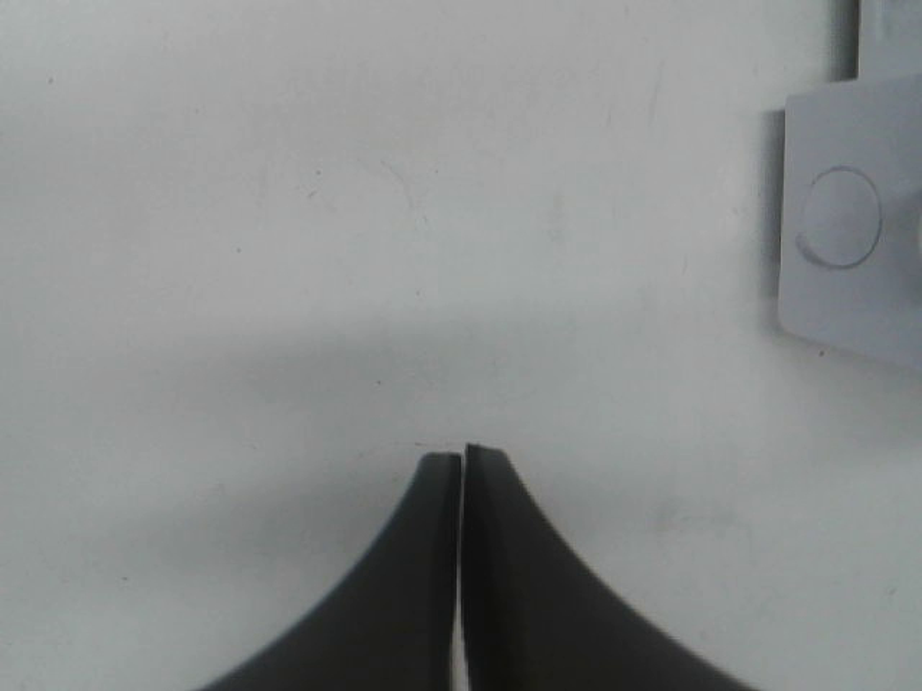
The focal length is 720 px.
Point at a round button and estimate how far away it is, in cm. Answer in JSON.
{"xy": [840, 229], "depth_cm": 26.5}
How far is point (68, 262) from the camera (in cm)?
23.1
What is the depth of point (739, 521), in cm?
33.1
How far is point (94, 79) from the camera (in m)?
0.23
